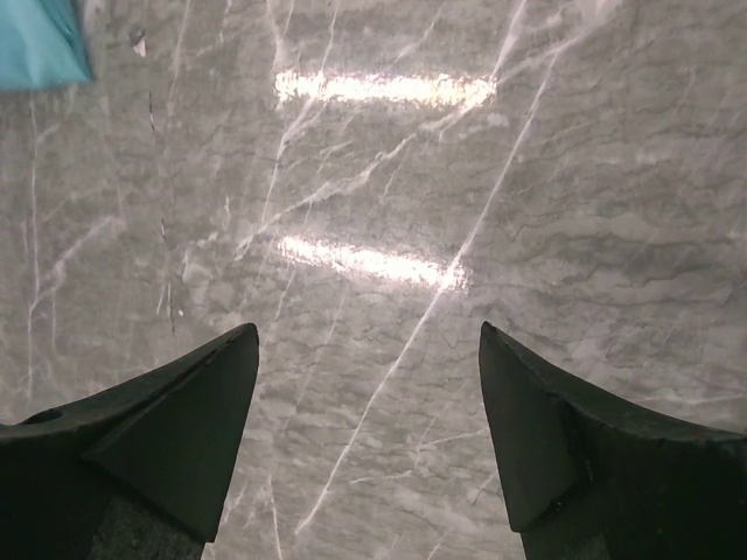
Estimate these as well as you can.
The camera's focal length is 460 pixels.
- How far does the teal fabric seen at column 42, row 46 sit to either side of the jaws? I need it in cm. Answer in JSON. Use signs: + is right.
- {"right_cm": -19.4}
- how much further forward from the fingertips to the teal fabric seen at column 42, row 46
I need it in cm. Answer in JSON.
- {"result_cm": 18.9}
